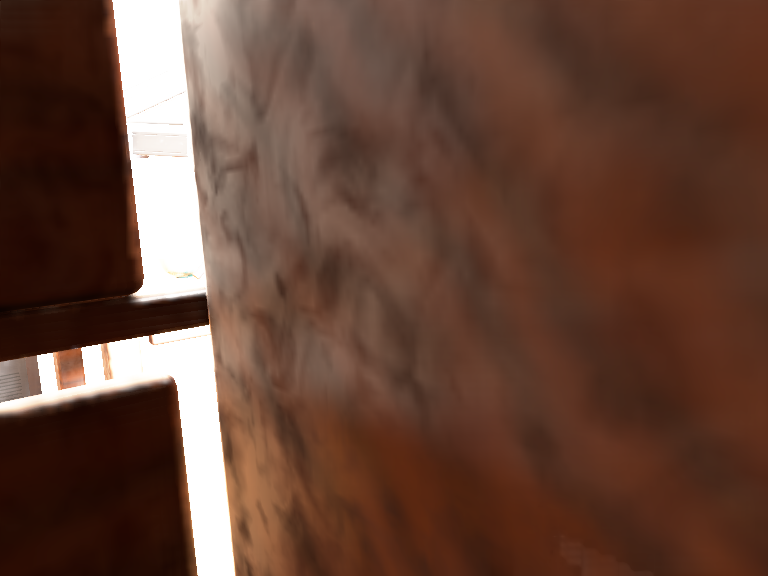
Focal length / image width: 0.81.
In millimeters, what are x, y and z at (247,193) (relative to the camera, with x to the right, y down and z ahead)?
(-54, -37, 248)

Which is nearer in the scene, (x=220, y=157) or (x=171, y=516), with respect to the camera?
(x=220, y=157)

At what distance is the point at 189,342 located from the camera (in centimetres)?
427.6

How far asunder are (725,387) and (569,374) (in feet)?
0.108

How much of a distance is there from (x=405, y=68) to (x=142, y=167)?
6.433 meters

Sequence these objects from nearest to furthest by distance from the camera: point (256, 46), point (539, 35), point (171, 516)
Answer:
point (539, 35), point (256, 46), point (171, 516)

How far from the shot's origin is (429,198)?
16.6 centimetres

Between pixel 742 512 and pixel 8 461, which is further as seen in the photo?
pixel 8 461

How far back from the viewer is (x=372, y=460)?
0.668ft

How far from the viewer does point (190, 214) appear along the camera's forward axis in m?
6.385

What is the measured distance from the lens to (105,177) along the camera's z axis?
281mm

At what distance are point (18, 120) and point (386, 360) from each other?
18.9 centimetres

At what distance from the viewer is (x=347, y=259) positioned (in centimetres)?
19.9

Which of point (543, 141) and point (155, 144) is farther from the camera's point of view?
point (155, 144)

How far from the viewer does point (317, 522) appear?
0.784ft

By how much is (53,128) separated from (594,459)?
250mm

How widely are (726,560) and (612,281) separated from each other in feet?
0.181

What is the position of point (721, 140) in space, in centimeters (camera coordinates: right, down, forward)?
(5.7, -2.5, 10.6)

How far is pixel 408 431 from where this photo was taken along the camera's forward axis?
0.186 meters

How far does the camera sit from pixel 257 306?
25.5 centimetres

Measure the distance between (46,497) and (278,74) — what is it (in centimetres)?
20.9

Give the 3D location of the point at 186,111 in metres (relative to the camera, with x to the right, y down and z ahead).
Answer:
(-1.971, -1.761, 6.279)

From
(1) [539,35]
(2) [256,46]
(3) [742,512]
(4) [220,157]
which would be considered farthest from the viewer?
(4) [220,157]
